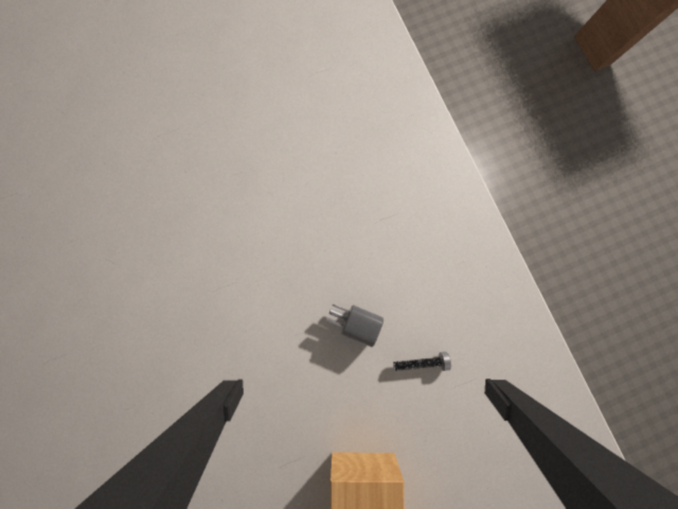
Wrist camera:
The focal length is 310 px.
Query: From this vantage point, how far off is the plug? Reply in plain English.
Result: I'd say 9.7 inches.
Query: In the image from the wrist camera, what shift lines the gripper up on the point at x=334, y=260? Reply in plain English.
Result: 0.6 inches left and 1.1 inches up to line up with the point at x=334, y=260.
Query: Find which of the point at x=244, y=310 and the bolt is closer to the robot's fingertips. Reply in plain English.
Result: Nearer: the bolt
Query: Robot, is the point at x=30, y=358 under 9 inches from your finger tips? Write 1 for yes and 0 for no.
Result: 0
